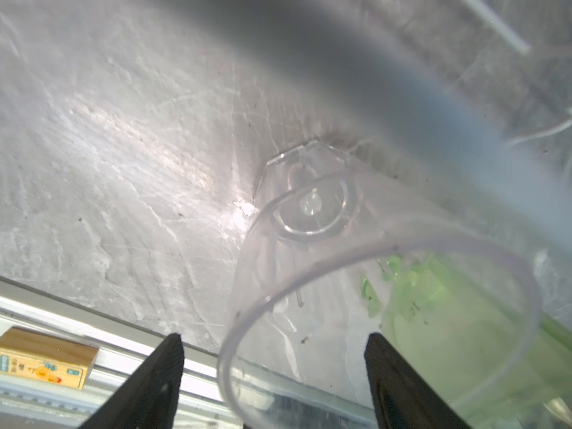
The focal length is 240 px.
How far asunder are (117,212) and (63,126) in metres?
0.05

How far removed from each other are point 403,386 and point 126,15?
163 mm

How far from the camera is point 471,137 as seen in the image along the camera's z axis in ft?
0.44

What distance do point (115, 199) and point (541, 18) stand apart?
0.23 m

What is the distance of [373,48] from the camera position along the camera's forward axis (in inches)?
4.37

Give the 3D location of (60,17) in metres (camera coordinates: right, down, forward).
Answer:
(-0.093, -0.076, 0.094)

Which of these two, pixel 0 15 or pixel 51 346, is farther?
pixel 51 346

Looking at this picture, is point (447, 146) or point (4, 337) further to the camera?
point (4, 337)

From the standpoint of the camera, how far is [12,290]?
157 millimetres

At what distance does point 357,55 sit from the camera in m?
0.11

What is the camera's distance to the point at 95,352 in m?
0.18

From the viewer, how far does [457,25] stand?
110 millimetres

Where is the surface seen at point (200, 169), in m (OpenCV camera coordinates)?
(-0.047, -0.023, 0.129)

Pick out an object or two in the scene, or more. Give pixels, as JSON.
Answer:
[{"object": "clear tumbler", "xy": [351, 278]}]

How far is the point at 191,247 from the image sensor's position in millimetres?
150

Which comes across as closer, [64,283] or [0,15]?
[0,15]

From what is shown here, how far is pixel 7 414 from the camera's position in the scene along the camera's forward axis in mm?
209

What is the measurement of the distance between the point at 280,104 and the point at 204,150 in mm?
45
